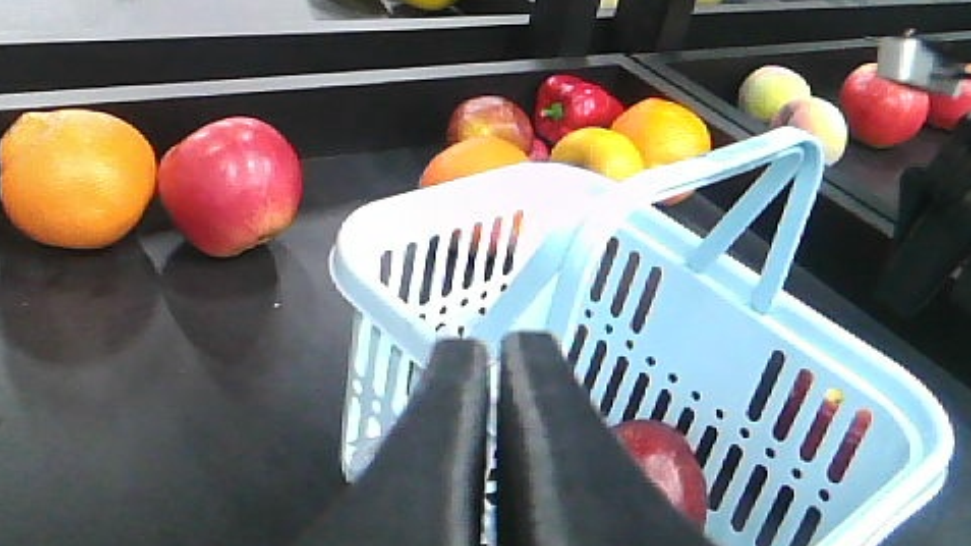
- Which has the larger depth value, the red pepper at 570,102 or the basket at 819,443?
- The red pepper.
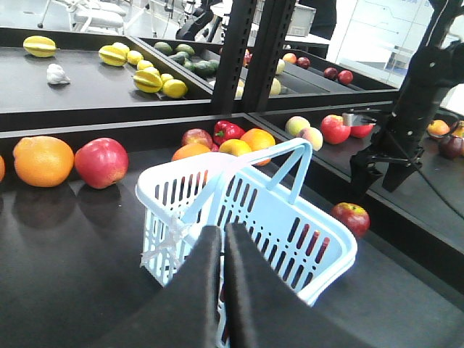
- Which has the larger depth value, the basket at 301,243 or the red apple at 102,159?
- The red apple.
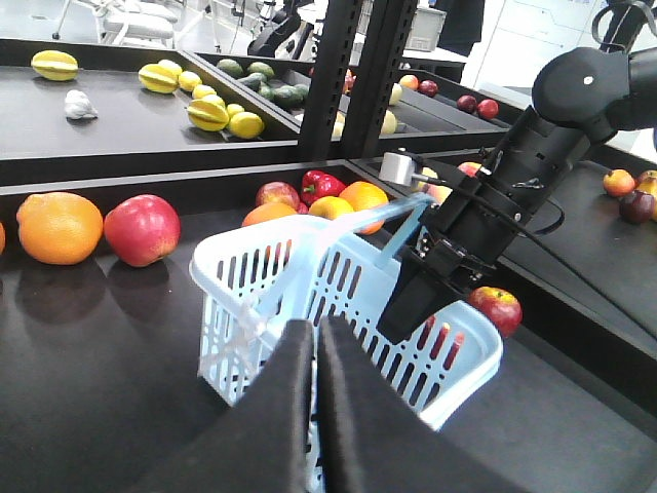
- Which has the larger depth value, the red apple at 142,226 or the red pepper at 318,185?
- The red pepper.
